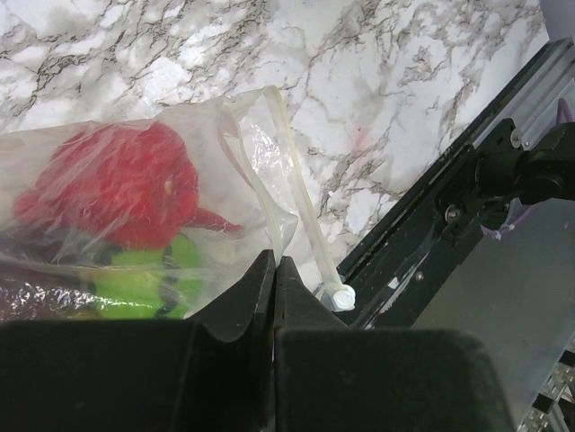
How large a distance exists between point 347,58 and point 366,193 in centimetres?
15.2

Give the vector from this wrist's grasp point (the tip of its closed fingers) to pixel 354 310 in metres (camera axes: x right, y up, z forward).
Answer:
(0.085, -0.091, 0.278)

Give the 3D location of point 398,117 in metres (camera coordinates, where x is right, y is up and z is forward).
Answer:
(0.133, 0.126, 0.430)

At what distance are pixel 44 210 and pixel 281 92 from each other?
230mm

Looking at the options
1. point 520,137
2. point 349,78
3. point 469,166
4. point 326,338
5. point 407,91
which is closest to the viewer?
point 326,338

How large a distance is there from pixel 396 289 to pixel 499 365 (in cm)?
30.0

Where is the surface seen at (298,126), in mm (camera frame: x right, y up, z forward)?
(9, 97, 364)

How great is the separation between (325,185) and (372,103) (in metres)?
0.12

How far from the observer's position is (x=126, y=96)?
0.29 meters

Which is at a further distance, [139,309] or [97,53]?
[97,53]

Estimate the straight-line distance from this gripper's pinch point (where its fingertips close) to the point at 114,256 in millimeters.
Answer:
148

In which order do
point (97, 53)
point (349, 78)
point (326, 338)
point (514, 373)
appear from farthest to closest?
point (514, 373) > point (349, 78) > point (97, 53) > point (326, 338)

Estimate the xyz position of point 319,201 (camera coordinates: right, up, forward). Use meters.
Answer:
(0.032, 0.021, 0.386)

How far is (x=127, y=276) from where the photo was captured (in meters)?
0.24

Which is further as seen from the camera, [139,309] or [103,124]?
[103,124]

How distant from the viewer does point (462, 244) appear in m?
0.51

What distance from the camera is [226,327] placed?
2.86 inches

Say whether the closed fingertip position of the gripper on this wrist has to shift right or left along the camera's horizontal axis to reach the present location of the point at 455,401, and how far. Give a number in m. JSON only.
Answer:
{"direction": "right", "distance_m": 0.020}

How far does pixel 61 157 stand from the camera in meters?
0.26

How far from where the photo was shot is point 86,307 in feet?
0.80

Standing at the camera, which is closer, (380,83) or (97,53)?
(97,53)

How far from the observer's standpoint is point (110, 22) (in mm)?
275

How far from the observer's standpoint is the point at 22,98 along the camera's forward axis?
9.98 inches

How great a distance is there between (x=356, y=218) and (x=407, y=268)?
0.11 m

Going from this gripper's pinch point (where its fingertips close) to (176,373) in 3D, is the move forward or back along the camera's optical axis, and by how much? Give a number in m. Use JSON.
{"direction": "back", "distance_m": 0.114}

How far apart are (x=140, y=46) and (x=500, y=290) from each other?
0.60 meters

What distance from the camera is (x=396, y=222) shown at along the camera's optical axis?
45.0 cm
